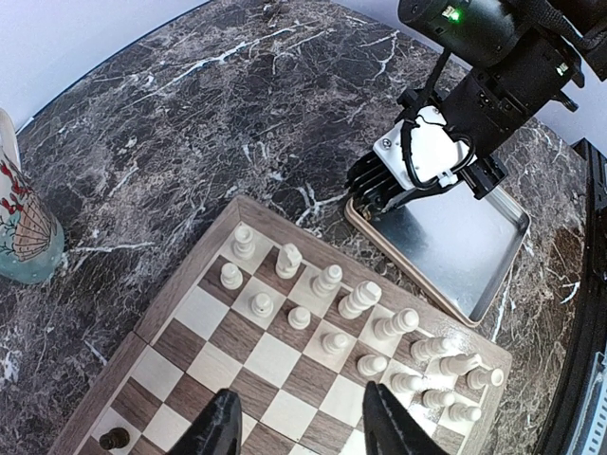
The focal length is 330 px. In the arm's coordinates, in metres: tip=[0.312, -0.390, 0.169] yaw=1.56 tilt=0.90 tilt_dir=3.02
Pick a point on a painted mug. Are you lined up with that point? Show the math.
Painted mug: at (32, 242)
Where the gripper would land if lowered vertically: (277, 391)
Error right in the picture ≈ -0.202 m
Error up in the picture ≈ 0.091 m
Picture right, in the arm's axes = (cos(yaw), sin(yaw)) = (cos(1.56), sin(1.56)) = (0.011, 1.000)
Picture up, in the arm's axes = (-sin(yaw), cos(yaw)) = (-1.000, 0.011)
Move = error right × picture right + error up × picture up = -0.202 × (0.011, 1.000) + 0.091 × (-1.000, 0.011) = (-0.093, -0.201) m
Goal = tip + move = (0.312, -0.390) + (-0.093, -0.201) = (0.219, -0.591) m
Length of the move = √((-0.093)² + (-0.201)²) = 0.221 m
Lined up (within 0.02 m)? 0.221 ≥ 0.02, so no
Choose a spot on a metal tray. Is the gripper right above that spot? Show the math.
Metal tray: at (456, 242)
Where the gripper would land if lowered vertically: (277, 391)
Error right in the picture ≈ 0.180 m
Error up in the picture ≈ 0.130 m
Picture right, in the arm's axes = (cos(yaw), sin(yaw)) = (cos(1.56), sin(1.56)) = (0.011, 1.000)
Picture up, in the arm's axes = (-sin(yaw), cos(yaw)) = (-1.000, 0.011)
Move = error right × picture right + error up × picture up = 0.180 × (0.011, 1.000) + 0.130 × (-1.000, 0.011) = (-0.128, 0.181) m
Goal = tip + move = (0.312, -0.390) + (-0.128, 0.181) = (0.184, -0.209) m
Length of the move = √((-0.128)² + 0.181²) = 0.222 m
Lined up (within 0.02 m)? 0.222 ≥ 0.02, so no
